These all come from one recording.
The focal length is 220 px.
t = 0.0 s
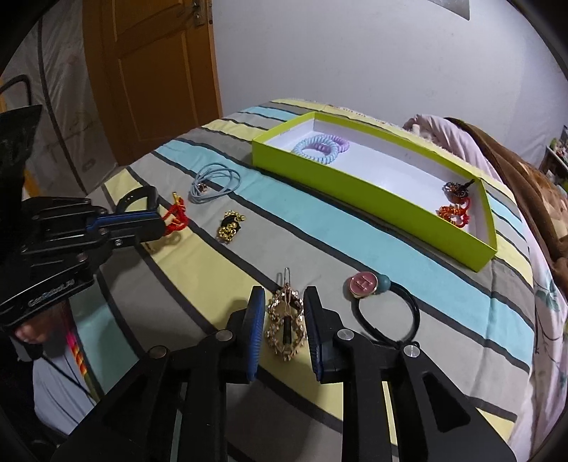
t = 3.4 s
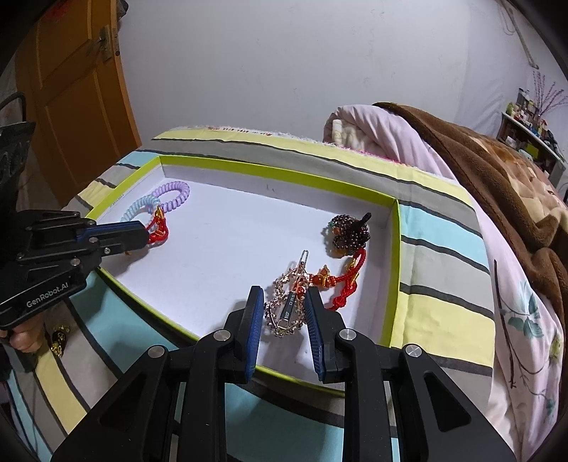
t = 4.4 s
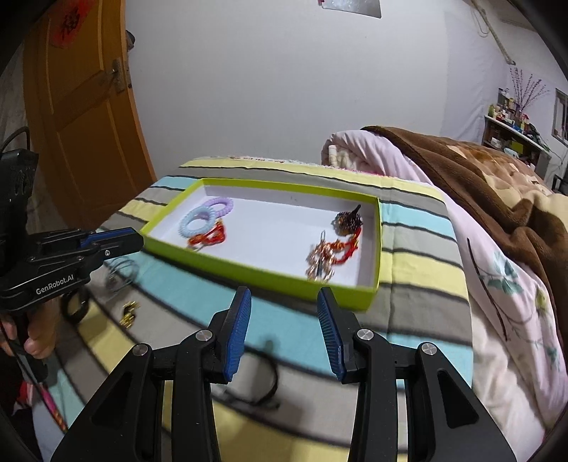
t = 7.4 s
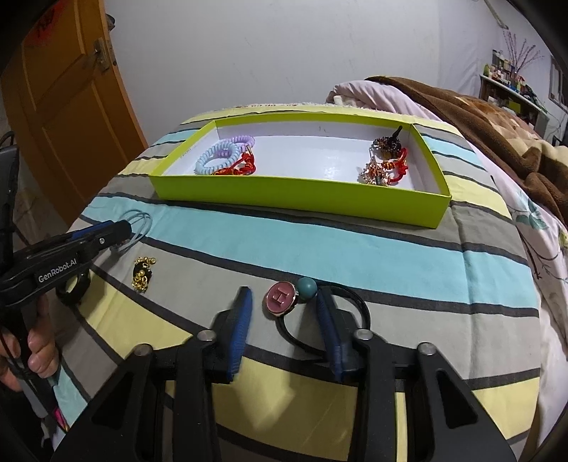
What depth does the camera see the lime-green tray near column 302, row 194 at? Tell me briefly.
It's 15.7 cm away.
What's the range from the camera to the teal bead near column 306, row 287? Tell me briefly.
It's roughly 12.0 cm from the lens.
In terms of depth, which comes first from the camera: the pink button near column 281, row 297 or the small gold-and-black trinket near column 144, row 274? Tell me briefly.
The pink button is closer.
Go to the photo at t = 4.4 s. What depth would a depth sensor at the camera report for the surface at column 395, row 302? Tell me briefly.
The camera is 17.8 cm from the surface at column 395, row 302.
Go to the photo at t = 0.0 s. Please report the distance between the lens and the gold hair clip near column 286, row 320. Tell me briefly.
12.9 cm from the camera.
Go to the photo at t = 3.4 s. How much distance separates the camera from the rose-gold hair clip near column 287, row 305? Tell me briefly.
12.6 cm from the camera.
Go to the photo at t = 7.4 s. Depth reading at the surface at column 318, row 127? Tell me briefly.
Close to 25.2 cm.
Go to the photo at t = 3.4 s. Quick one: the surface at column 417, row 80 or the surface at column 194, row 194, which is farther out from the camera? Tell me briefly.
The surface at column 417, row 80, it's more distant.
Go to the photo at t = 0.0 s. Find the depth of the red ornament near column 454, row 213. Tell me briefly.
18.5 cm or so.
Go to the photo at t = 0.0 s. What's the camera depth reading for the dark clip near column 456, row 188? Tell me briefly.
It's roughly 20.5 cm from the lens.
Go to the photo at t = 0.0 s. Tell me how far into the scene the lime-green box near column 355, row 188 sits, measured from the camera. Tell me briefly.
18.3 cm from the camera.
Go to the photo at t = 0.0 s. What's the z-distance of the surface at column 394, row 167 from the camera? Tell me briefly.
Estimated at 25.2 cm.
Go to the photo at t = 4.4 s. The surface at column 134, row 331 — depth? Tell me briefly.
Around 17.1 cm.
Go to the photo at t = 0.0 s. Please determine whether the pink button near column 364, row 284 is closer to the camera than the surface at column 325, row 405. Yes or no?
No
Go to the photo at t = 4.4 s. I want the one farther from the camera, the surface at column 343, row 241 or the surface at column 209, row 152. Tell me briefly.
I'd go with the surface at column 209, row 152.
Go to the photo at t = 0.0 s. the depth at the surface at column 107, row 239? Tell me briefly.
Roughly 10.1 cm.
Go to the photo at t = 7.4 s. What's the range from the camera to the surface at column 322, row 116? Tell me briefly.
24.1 cm from the camera.
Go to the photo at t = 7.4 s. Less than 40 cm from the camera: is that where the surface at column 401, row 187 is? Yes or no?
Yes
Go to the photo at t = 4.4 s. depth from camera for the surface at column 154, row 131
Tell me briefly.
The camera is 105.4 cm from the surface at column 154, row 131.
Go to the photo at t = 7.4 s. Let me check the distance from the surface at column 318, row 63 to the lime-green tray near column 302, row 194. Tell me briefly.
It comes to 125.3 cm.
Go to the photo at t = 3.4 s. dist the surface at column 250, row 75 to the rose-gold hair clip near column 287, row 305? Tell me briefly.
It comes to 116.5 cm.
